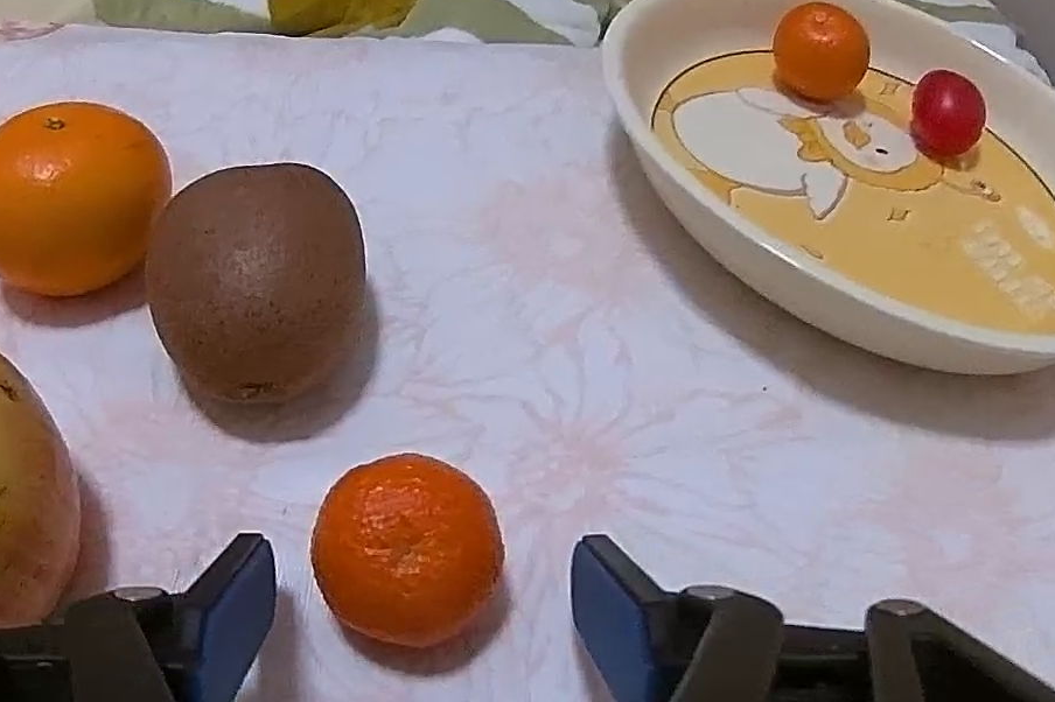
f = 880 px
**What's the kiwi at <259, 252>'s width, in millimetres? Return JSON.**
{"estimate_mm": 50}

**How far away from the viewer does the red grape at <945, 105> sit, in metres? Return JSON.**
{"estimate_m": 0.263}

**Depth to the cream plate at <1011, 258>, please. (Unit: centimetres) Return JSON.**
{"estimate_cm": 23.8}

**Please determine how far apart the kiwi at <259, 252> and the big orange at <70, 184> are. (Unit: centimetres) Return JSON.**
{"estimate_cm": 5.8}

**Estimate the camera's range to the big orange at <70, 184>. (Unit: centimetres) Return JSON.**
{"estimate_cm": 20.4}

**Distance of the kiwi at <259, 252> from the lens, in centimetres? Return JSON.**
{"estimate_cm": 18.8}

